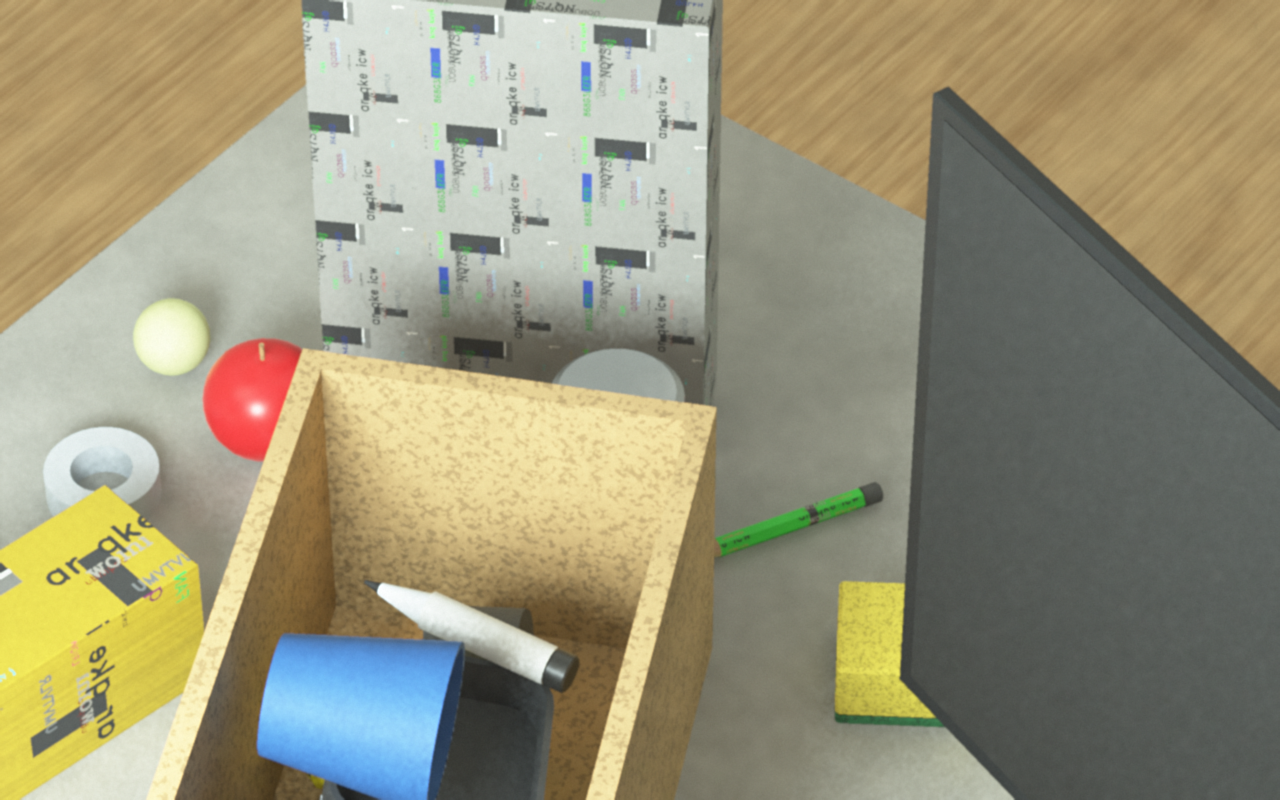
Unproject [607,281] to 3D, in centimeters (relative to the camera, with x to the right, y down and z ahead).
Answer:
(-1.6, -5.9, 247.4)

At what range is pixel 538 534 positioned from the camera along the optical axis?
2.42 metres

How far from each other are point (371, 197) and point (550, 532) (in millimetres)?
191

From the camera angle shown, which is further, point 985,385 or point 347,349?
point 347,349

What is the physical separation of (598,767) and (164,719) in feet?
1.06

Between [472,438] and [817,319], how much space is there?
0.31 m

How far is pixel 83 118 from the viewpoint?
13.236 ft

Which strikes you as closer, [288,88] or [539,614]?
[539,614]

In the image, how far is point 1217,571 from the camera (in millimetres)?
2020

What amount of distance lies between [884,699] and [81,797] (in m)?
0.39

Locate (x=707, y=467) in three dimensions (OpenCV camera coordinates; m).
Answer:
(0.032, 0.032, 2.343)

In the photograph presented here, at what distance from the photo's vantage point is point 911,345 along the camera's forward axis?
8.579 feet

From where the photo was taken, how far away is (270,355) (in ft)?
8.29

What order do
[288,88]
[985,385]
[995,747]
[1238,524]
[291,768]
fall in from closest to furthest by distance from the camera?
[1238,524], [985,385], [995,747], [291,768], [288,88]

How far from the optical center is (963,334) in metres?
2.12

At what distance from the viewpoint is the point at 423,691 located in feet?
7.19

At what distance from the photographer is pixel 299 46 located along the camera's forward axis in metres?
4.10
